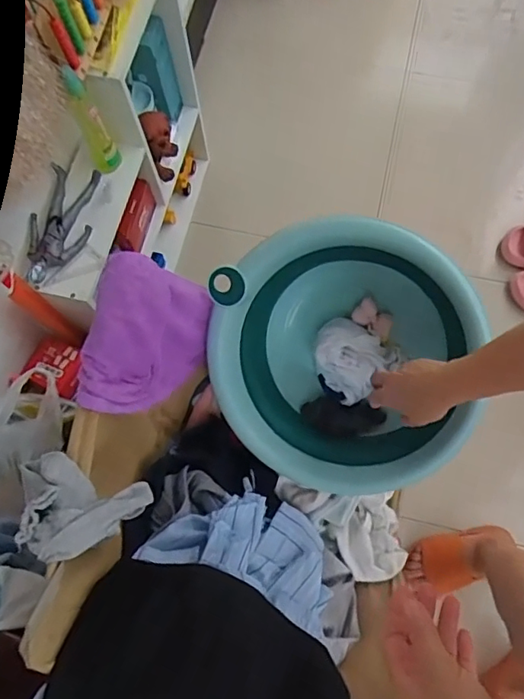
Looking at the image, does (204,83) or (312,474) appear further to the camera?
(204,83)

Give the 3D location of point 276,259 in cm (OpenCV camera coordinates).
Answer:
(1.9, -11.8, 68.7)

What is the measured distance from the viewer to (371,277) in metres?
0.775

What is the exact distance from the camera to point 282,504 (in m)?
0.745

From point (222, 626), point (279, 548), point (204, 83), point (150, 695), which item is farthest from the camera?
point (204, 83)

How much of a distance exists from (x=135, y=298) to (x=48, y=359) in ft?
1.489

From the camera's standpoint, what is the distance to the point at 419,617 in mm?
389

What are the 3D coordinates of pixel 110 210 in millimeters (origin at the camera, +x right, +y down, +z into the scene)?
(-267, -244, 927)

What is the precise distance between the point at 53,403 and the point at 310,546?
1.458 ft

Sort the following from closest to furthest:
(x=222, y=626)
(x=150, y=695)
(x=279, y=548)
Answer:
(x=150, y=695) < (x=222, y=626) < (x=279, y=548)

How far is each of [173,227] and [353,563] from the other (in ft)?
2.894

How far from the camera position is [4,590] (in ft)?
2.239

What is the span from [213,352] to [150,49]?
0.625 metres

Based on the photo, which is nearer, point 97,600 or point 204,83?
point 97,600

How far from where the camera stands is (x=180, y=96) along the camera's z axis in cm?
113.1

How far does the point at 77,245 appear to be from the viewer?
0.877 meters

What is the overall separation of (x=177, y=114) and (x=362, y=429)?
2.607ft

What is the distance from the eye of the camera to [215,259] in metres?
1.352

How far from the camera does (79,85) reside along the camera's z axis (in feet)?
2.569

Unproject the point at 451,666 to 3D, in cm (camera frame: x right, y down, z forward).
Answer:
(12.6, 21.1, 35.1)

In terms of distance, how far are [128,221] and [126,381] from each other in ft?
1.535

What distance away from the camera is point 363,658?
0.717 m

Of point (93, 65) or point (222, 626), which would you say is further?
point (93, 65)
